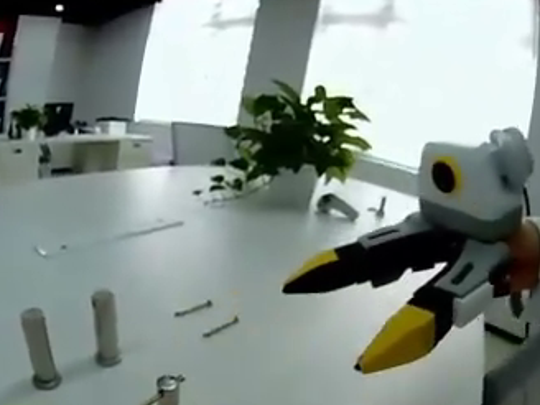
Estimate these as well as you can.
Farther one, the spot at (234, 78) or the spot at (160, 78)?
the spot at (160, 78)
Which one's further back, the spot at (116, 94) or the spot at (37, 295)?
the spot at (116, 94)
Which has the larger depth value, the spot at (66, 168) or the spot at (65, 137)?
the spot at (66, 168)
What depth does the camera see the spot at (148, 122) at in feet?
13.6 ft
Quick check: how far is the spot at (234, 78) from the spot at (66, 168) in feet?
8.2 ft
